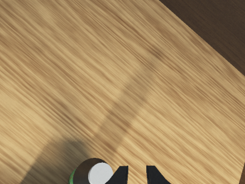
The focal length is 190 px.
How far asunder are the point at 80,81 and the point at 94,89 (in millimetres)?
39

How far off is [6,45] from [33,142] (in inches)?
9.44

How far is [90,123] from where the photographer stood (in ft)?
1.504

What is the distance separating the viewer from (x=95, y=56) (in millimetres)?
548

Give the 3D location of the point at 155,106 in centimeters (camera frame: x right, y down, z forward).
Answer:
(9.3, 4.0, 53.6)

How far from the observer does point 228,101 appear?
25.11 inches

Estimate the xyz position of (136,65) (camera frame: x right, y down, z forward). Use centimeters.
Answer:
(4.4, -7.9, 57.9)

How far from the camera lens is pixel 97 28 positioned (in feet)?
1.948

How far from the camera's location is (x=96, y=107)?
1.578ft

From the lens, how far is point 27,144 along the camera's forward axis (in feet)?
1.317

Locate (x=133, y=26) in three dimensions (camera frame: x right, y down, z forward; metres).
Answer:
(0.036, -0.219, 0.647)

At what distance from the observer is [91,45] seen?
0.559 meters

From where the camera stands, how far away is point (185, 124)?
0.540m

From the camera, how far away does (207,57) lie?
27.76 inches
